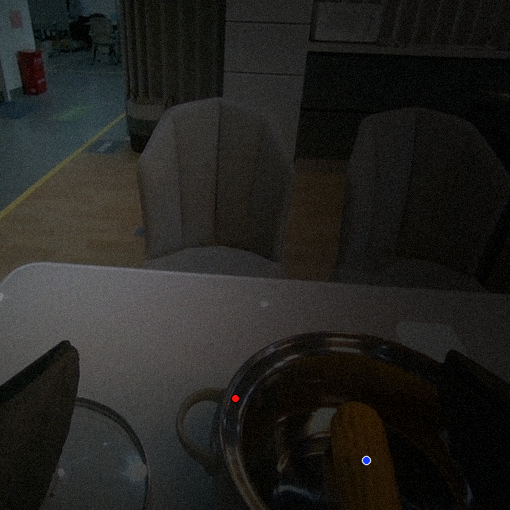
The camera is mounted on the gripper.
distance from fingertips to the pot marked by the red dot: 28.9 centimetres
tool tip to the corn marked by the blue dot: 28.0 centimetres
